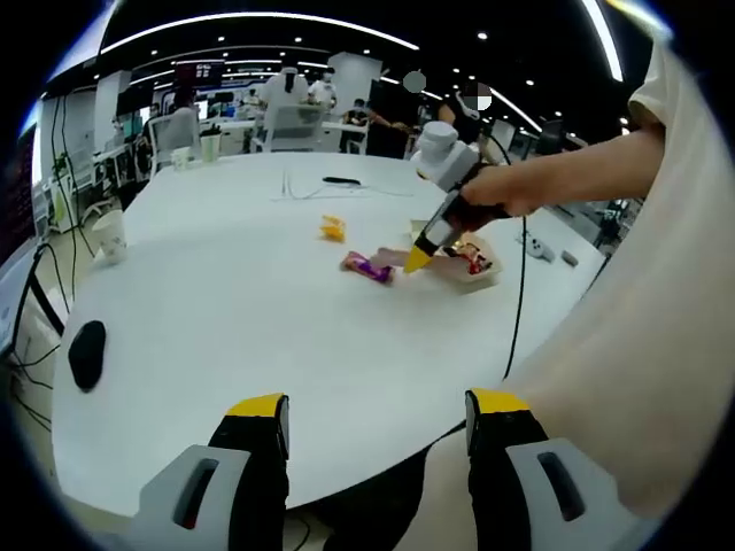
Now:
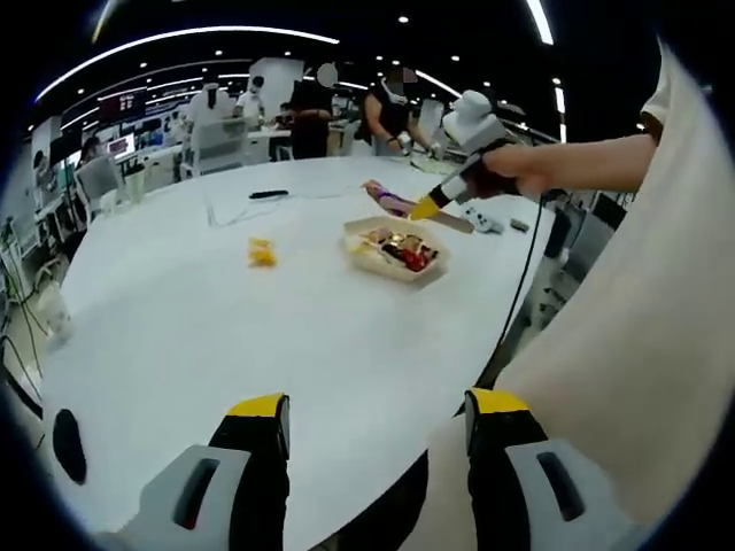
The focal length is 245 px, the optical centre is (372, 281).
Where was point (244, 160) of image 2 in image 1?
[315, 146]
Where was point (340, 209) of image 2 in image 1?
[408, 208]
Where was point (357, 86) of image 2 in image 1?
[432, 95]
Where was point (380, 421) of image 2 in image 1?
[416, 396]
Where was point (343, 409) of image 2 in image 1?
[385, 377]
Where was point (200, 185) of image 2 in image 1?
[273, 159]
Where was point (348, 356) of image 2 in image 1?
[398, 333]
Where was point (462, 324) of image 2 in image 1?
[503, 331]
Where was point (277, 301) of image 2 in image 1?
[341, 273]
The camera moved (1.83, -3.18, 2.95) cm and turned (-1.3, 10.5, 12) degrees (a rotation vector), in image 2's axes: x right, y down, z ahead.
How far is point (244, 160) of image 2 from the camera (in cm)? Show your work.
Match in image 1: (315, 146)
Lens distortion: too large to triangulate
Depth by eye ≈ 161.0 cm
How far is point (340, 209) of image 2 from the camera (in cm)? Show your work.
Match in image 1: (408, 208)
Lens distortion: small
With the camera's turn undone = (408, 208) rotated by (1.3, -10.5, -12) degrees = (347, 201)
Shift in y = 201 - 209 = -8 px, too small to triangulate
Depth by eye ≈ 62.5 cm
